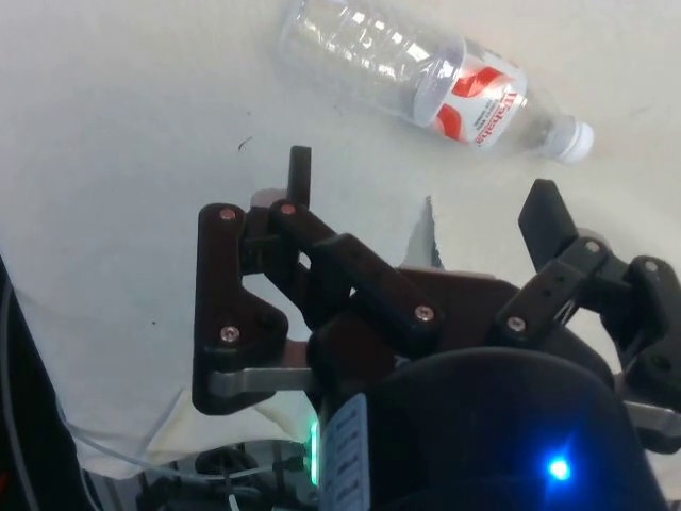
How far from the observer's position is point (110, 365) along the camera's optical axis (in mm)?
650

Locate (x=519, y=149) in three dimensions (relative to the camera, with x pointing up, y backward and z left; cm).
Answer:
(9.2, -50.6, -13.8)

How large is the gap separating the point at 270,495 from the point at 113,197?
40.1 cm

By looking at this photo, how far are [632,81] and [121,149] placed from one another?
1.269 feet

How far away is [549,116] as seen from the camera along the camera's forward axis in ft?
1.574

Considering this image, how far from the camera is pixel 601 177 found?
1.714 ft

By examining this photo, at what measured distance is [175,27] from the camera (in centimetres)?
45.2

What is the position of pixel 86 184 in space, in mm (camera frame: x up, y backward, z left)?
(66, -525, 206)

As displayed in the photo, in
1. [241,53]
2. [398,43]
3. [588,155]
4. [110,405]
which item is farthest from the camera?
[110,405]

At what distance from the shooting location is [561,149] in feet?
1.522

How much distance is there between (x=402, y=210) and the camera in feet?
1.771

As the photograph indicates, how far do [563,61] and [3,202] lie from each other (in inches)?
17.77

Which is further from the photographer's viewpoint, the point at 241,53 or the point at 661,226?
the point at 661,226

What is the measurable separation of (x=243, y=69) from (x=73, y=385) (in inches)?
15.25

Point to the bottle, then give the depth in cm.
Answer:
(427, 68), 41.6 cm

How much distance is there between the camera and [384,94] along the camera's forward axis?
0.475m

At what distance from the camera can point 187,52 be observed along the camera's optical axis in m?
0.462
